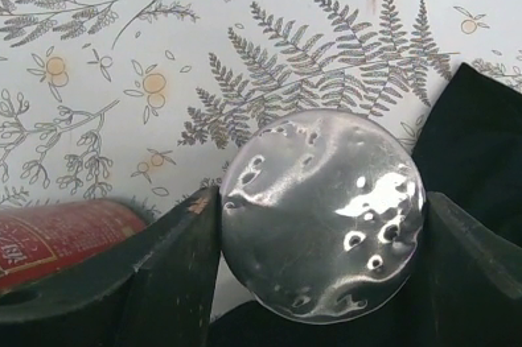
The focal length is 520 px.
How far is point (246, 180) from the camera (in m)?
0.140
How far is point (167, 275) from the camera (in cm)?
10.1
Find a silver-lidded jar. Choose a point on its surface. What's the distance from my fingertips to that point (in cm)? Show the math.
Where the fingertips would meet: at (321, 203), depth ≈ 14.9 cm
Silver-lidded jar: at (324, 194), depth ≈ 13.7 cm
Ahead = object depth - fingertip depth = 13.7 - 14.9 = -1.2 cm
Right of the fingertips ≈ 0.1 cm
Down from the fingertips ≈ -0.4 cm
Total distance = √(ahead² + right² + down²) = √((-1.2)² + 0.1² + (-0.4)²) = 1.3 cm
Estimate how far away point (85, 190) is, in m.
0.288
